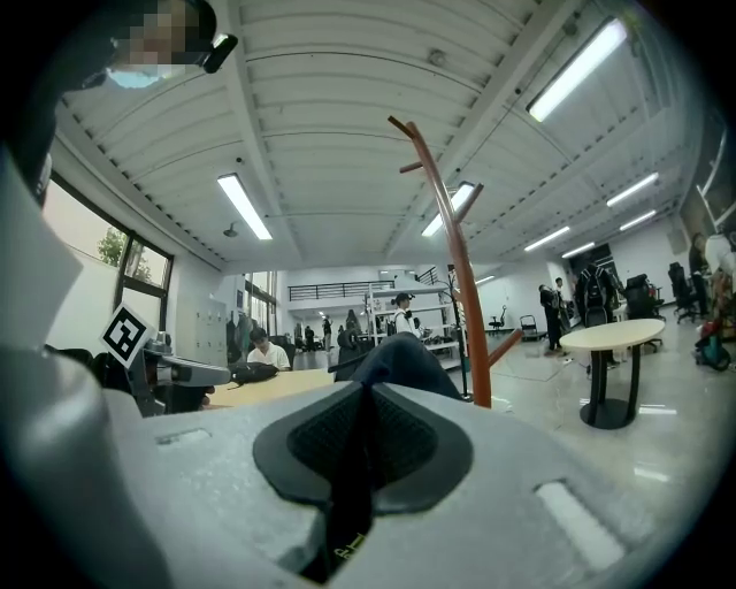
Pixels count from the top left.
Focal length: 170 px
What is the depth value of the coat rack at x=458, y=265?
11.7 in
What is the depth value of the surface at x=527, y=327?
158.7 in
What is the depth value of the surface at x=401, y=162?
65.6 in
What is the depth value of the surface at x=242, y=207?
59.0 in
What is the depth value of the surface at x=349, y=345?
52.8 in
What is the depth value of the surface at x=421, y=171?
71.0 in
